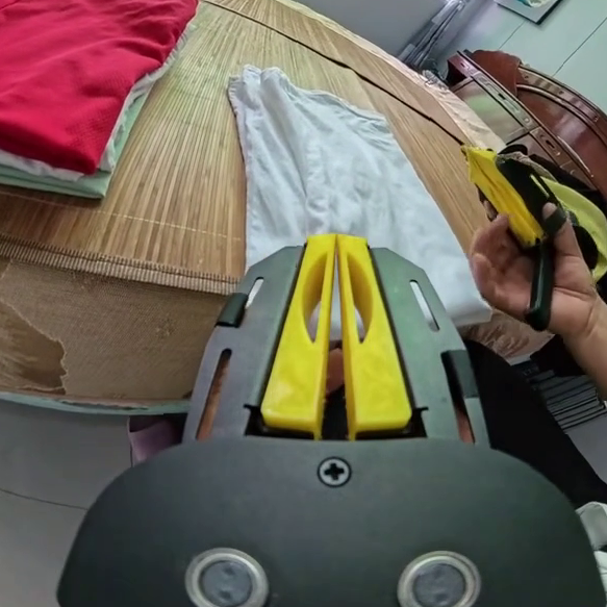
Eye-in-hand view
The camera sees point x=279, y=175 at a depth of 31.4 cm.
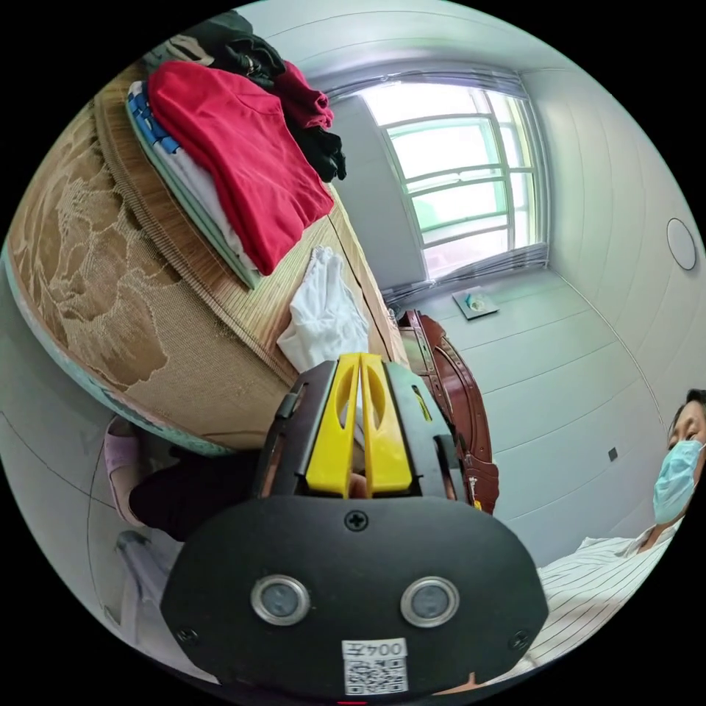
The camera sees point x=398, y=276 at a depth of 323.6 cm.
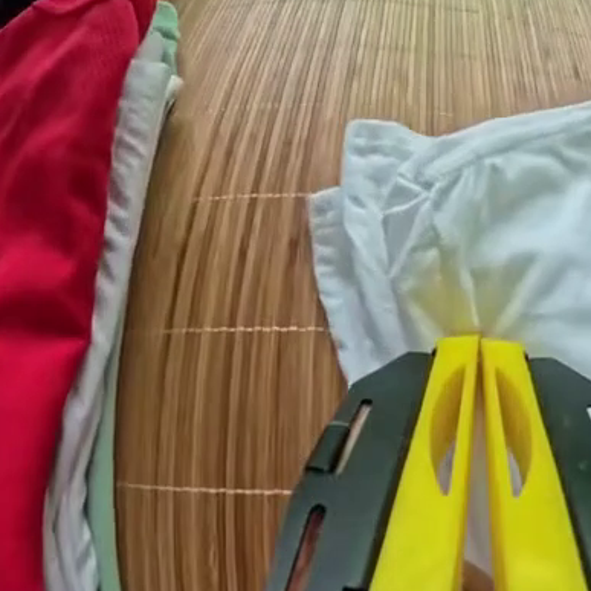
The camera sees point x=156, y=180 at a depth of 30.4 cm.
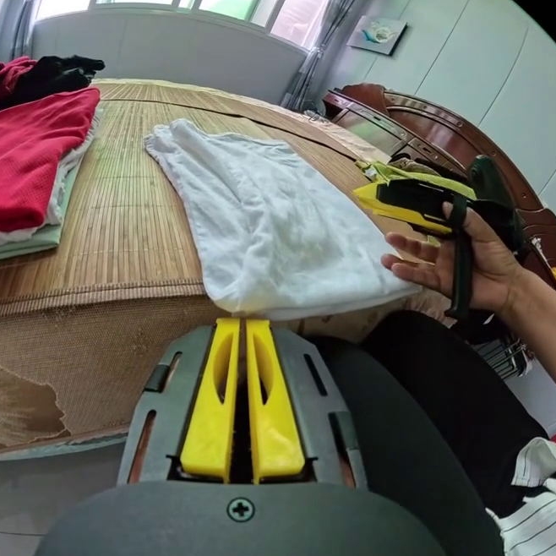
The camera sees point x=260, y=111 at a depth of 133.0 cm.
